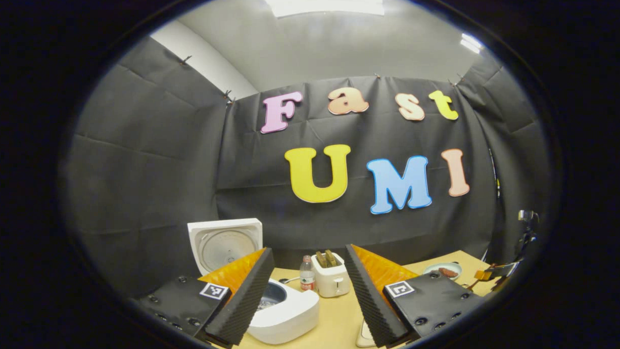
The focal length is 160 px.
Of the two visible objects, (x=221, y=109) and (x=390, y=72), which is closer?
(x=221, y=109)

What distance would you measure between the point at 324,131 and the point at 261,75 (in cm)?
235.1

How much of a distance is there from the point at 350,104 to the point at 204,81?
1148 mm

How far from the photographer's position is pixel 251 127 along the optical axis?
103.8 cm

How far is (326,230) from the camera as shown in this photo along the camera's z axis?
0.763 meters

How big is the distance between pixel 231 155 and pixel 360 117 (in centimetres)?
88.3

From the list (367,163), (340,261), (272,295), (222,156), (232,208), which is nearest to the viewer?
(272,295)

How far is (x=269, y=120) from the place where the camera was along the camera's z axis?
3.346 feet

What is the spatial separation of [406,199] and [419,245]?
11.65 inches

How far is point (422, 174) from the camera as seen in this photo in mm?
699

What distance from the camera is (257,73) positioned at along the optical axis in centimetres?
219.2

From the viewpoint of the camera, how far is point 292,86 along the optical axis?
106.1 centimetres

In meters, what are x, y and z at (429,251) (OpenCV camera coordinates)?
(0.630, 0.452, 0.577)

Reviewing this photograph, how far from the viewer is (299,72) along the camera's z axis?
208.5 centimetres

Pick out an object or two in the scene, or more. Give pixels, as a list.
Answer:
- white rice cooker [283,312]

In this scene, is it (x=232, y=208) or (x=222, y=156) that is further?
(x=222, y=156)

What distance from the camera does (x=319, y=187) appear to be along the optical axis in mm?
823

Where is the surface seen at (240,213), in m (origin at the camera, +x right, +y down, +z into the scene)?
(-0.422, 0.266, 0.894)
